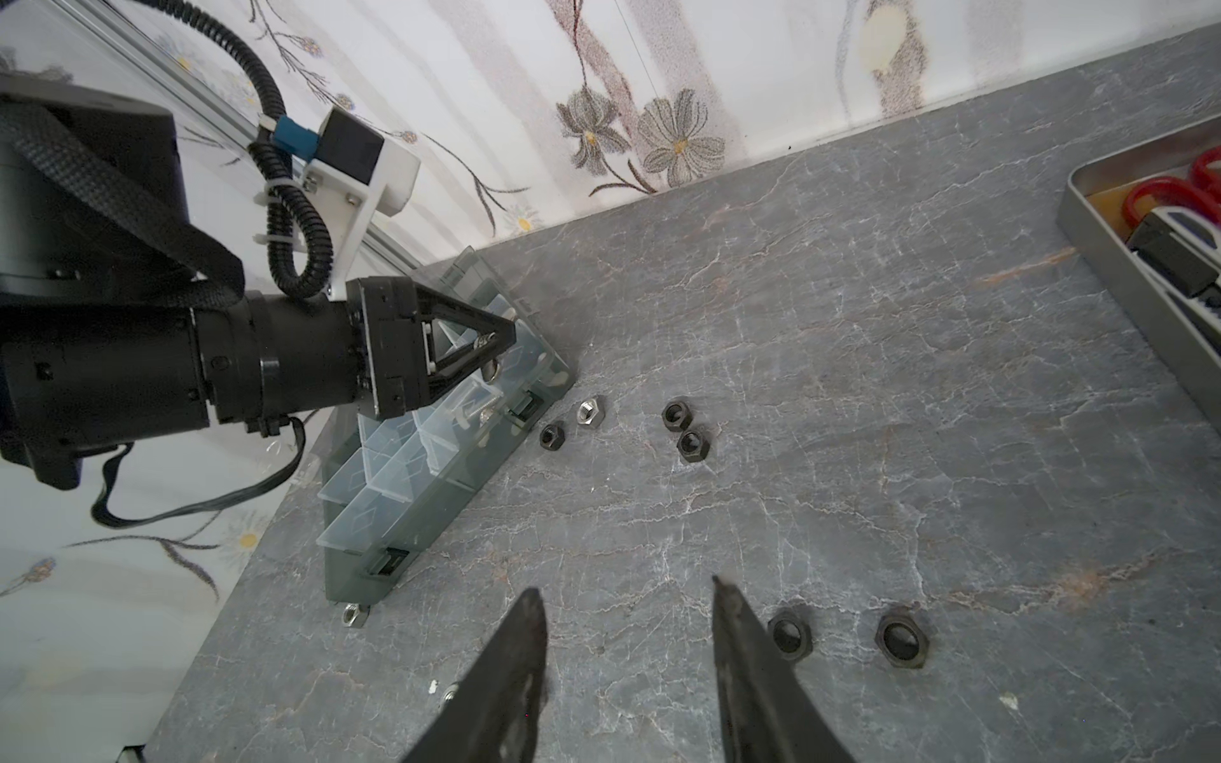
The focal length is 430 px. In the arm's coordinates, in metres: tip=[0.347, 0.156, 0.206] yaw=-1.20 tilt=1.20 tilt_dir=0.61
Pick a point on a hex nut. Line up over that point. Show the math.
Hex nut: at (900, 639)
Spot straight below the gripper: (816, 674)
Offset right in the picture ≈ 0.044 m
Offset up in the picture ≈ 0.012 m
Picture right, in the arm's axes = (cos(yaw), sin(yaw)) = (cos(-1.20), sin(-1.20)) = (0.362, -0.932)
Picture up, in the arm's axes = (-sin(yaw), cos(yaw)) = (0.932, 0.362)
Move = offset right × picture right + offset up × picture up = 0.044 × (0.362, -0.932) + 0.012 × (0.932, 0.362) = (0.027, -0.037) m
Target = tip + move = (0.347, 0.156) + (0.027, -0.037) = (0.374, 0.119) m
Length of the move = √(0.027² + (-0.037)²) = 0.046 m
Lined up to begin with (within 0.02 m)? 0.046 ≥ 0.02, so no
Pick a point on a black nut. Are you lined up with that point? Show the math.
Black nut: at (676, 414)
Spot straight below the gripper: (816, 674)
Offset right in the picture ≈ -0.062 m
Offset up in the picture ≈ 0.167 m
Picture right, in the arm's axes = (cos(yaw), sin(yaw)) = (cos(-1.20), sin(-1.20)) = (0.362, -0.932)
Picture up, in the arm's axes = (-sin(yaw), cos(yaw)) = (0.932, 0.362)
Move = offset right × picture right + offset up × picture up = -0.062 × (0.362, -0.932) + 0.167 × (0.932, 0.362) = (0.133, 0.118) m
Target = tip + move = (0.347, 0.156) + (0.133, 0.118) = (0.480, 0.274) m
Length of the move = √(0.133² + 0.118²) = 0.178 m
Lined up (within 0.02 m)? 0.178 ≥ 0.02, so no
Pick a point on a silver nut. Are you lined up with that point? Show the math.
Silver nut: at (591, 411)
Spot straight below the gripper: (816, 674)
Offset right in the picture ≈ -0.144 m
Offset up in the picture ≈ 0.196 m
Picture right, in the arm's axes = (cos(yaw), sin(yaw)) = (cos(-1.20), sin(-1.20)) = (0.362, -0.932)
Picture up, in the arm's axes = (-sin(yaw), cos(yaw)) = (0.932, 0.362)
Move = offset right × picture right + offset up × picture up = -0.144 × (0.362, -0.932) + 0.196 × (0.932, 0.362) = (0.131, 0.205) m
Target = tip + move = (0.347, 0.156) + (0.131, 0.205) = (0.478, 0.361) m
Length of the move = √(0.131² + 0.205²) = 0.243 m
Lined up (within 0.02 m)? 0.243 ≥ 0.02, so no
